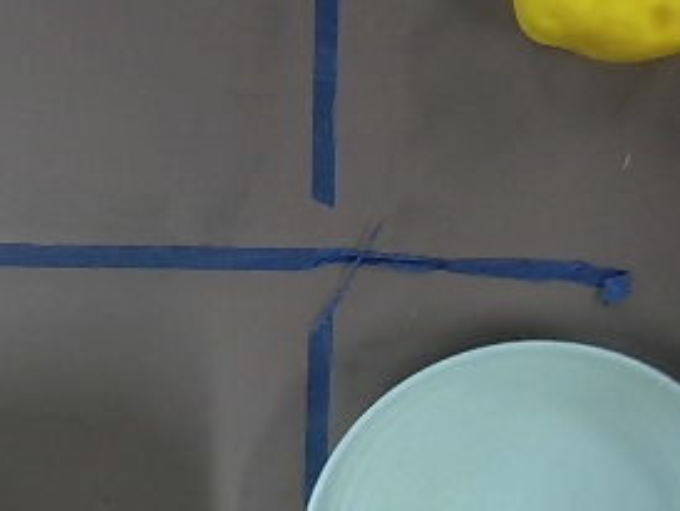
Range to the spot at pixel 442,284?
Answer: Somewhere near 0.496 m.
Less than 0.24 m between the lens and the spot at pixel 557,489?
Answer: No.
